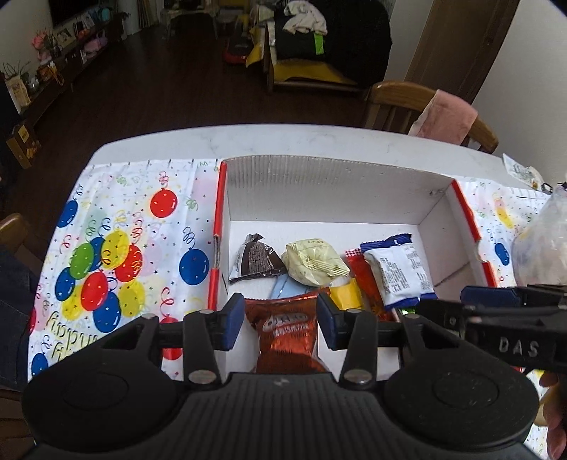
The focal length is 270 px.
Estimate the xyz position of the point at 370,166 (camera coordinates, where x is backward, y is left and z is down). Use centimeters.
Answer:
(-26.9, -9.8, -7.5)

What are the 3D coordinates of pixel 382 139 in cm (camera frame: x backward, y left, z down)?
(-46.6, -19.9, -18.7)

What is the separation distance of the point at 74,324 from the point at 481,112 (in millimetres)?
1446

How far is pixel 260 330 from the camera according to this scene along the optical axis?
21.5cm

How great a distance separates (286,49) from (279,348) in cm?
174.6

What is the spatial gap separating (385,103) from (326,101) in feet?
4.197

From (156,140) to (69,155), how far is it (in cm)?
160.3

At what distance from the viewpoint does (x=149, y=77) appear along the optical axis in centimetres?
187.0

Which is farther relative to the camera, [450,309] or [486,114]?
[486,114]

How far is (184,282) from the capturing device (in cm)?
29.2

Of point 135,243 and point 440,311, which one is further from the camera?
point 135,243

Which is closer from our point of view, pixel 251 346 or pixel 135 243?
pixel 251 346

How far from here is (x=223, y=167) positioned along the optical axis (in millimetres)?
246

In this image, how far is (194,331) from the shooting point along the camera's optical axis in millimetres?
85

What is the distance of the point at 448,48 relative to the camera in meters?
1.424

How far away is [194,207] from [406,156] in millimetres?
388

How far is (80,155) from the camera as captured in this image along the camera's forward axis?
134.3 cm

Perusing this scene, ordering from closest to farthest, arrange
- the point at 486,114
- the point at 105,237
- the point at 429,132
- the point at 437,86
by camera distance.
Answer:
the point at 105,237 < the point at 429,132 < the point at 486,114 < the point at 437,86

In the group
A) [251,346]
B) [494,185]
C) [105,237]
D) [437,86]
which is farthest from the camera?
[437,86]

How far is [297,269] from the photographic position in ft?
0.864

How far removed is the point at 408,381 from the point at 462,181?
0.515 m

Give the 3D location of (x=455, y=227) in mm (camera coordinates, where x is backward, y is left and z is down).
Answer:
(-274, -215, -10)

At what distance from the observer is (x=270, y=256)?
29.0 centimetres
